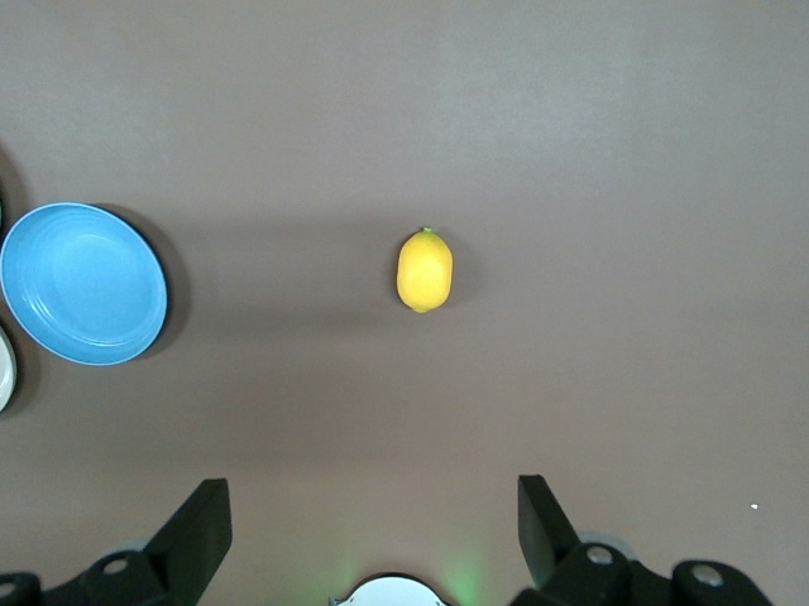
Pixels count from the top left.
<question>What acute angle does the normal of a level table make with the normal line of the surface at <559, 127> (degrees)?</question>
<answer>~0 degrees.</answer>
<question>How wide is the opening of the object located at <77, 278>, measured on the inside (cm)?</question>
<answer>~18.4 centimetres.</answer>
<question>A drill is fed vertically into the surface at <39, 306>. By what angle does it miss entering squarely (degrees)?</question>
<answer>~19 degrees.</answer>
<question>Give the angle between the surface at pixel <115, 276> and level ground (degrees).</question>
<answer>~2 degrees.</answer>
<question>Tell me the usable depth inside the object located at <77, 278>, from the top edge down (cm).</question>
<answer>~1.6 centimetres.</answer>
